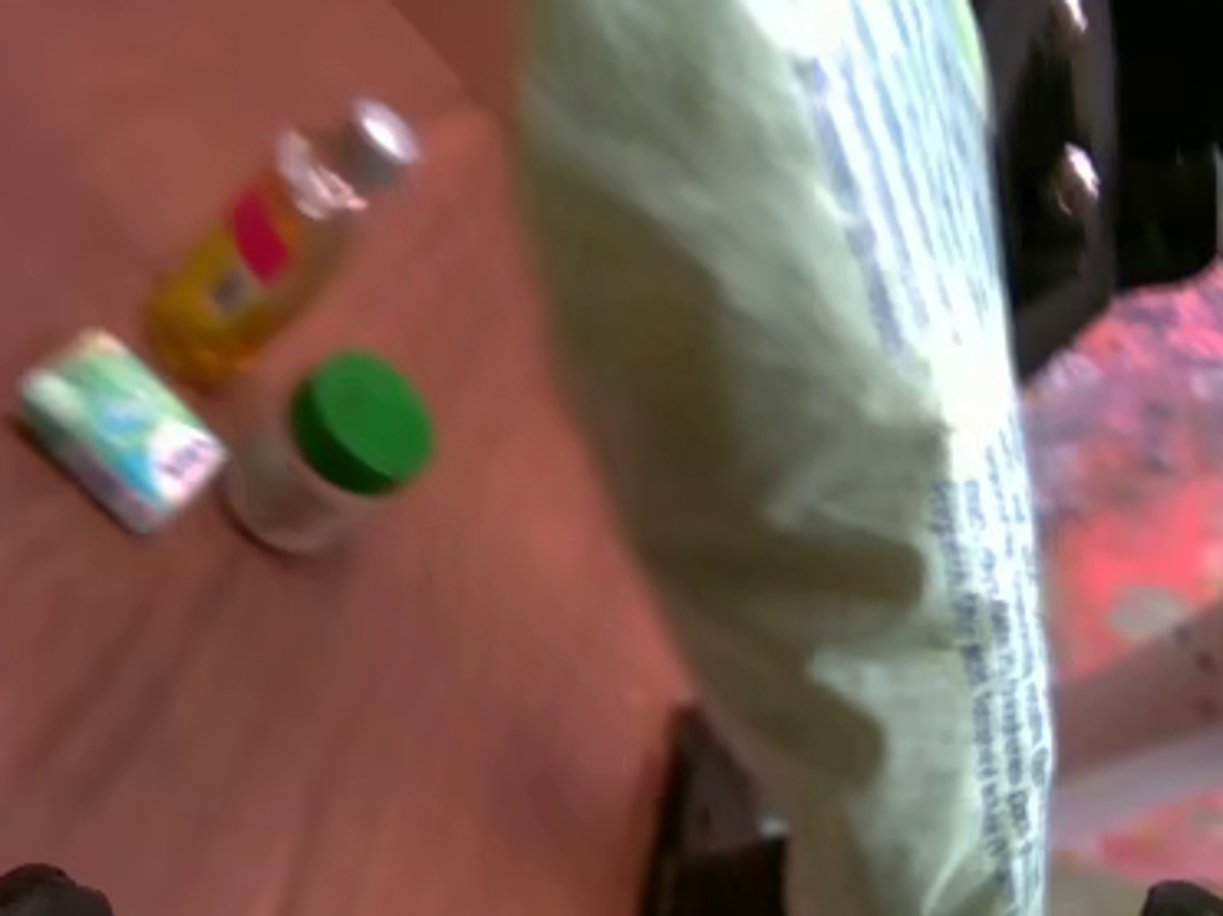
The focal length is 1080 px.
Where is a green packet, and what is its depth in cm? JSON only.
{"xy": [110, 420], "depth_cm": 43.7}
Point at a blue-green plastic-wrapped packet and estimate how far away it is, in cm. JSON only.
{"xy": [759, 215], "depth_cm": 8.1}
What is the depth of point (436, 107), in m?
0.822
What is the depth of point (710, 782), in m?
0.652
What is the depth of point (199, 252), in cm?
48.6
